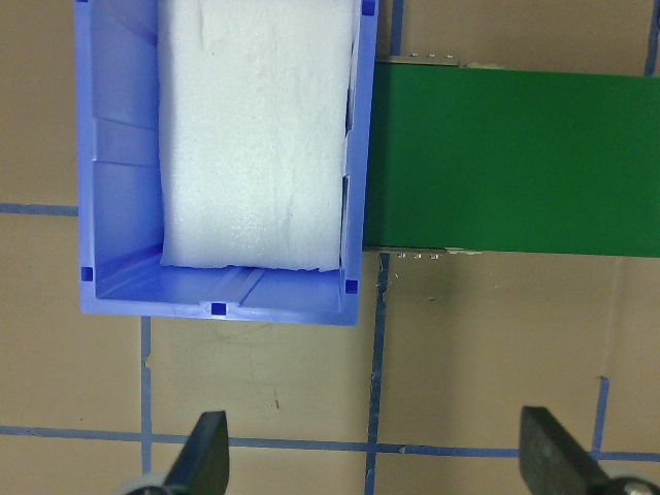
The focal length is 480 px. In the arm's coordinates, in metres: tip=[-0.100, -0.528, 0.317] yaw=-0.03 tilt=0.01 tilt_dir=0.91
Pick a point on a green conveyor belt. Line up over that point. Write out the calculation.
Green conveyor belt: at (491, 160)
Going straight down, the gripper lands at: (349, 302)
Gap right in the image ≈ 0.121 m
Gap up in the image ≈ 0.105 m
Image right, in the arm's axes = (cos(yaw), sin(yaw)) = (cos(-0.03), sin(-0.03)) = (1.000, -0.030)
Image up, in the arm's axes = (-sin(yaw), cos(yaw)) = (0.030, 1.000)
Move = gap right * image right + gap up * image up = 0.121 * (1.000, -0.030) + 0.105 * (0.030, 1.000) = (0.124, 0.101) m
Target = tip + move = (-0.100, -0.528) + (0.124, 0.101) = (0.024, -0.427) m
Distance to move = sqrt(0.124^2 + 0.101^2) = 0.160 m
Lined up to begin with (within 0.02 m)? 0.160 >= 0.02, so no
